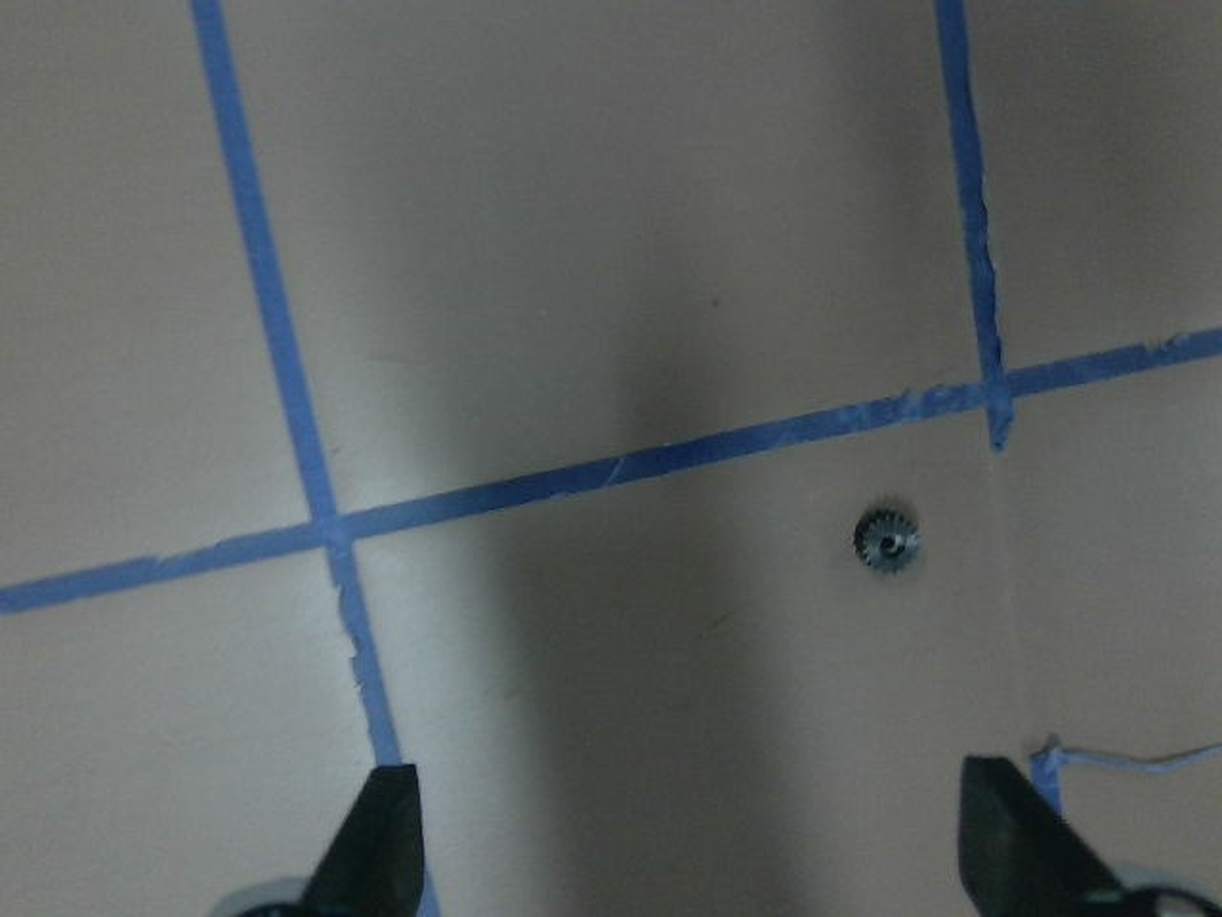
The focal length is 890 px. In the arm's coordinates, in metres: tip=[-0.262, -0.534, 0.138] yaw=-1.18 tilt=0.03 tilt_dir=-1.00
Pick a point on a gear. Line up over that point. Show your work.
Gear: at (884, 535)
Spot straight below the gripper: (641, 570)
Gap right in the picture ~ 0.088 m
Gap up in the picture ~ 0.011 m
Picture right, in the arm's axes = (cos(yaw), sin(yaw)) = (cos(-1.18), sin(-1.18)) = (0.381, -0.925)
Picture up, in the arm's axes = (-sin(yaw), cos(yaw)) = (0.925, 0.381)
Move = gap right * picture right + gap up * picture up = 0.088 * (0.381, -0.925) + 0.011 * (0.925, 0.381) = (0.044, -0.077) m
New position = tip + move = (-0.262, -0.534) + (0.044, -0.077) = (-0.218, -0.611) m
Length of the move = sqrt(0.044**2 + (-0.077)**2) = 0.089 m
Lined up already (within 0.02 m)? 0.089 >= 0.02, so no
